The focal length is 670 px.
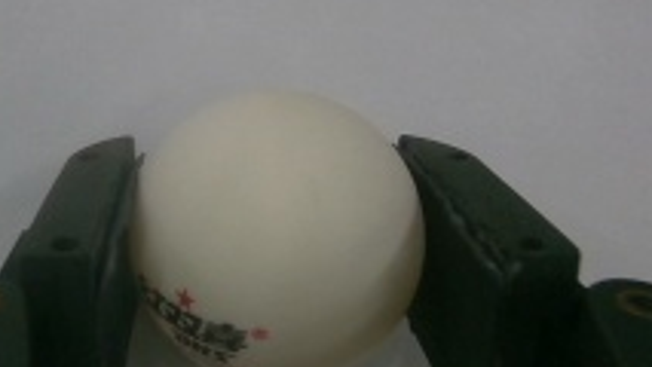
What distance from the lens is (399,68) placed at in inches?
5.57

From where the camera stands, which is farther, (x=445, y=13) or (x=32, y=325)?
(x=445, y=13)

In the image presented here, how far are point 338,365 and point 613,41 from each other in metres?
0.115

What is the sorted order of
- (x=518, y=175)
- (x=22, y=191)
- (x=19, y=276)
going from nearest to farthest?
1. (x=19, y=276)
2. (x=22, y=191)
3. (x=518, y=175)

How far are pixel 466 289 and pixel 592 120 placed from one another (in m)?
0.085

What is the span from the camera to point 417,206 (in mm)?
82

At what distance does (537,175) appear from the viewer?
138mm

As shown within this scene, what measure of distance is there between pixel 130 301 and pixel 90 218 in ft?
0.053

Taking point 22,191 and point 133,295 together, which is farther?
point 22,191

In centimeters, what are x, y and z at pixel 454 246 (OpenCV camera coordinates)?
(1.4, 0.7, 7.9)

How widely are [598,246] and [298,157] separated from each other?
8.2cm

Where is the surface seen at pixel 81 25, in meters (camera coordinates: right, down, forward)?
(-0.049, -0.032, 0.126)

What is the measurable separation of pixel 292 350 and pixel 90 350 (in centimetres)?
2.1

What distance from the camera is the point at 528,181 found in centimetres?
13.6

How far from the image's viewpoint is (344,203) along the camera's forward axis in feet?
0.232

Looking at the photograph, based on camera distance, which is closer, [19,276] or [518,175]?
[19,276]

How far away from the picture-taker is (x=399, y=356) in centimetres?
11.4

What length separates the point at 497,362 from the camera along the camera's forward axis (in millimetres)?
73

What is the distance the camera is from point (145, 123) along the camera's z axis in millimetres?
120

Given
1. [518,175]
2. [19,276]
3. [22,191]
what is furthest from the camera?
[518,175]

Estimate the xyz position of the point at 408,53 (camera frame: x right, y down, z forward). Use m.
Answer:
(0.017, -0.027, 0.144)

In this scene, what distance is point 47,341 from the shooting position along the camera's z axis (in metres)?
0.066
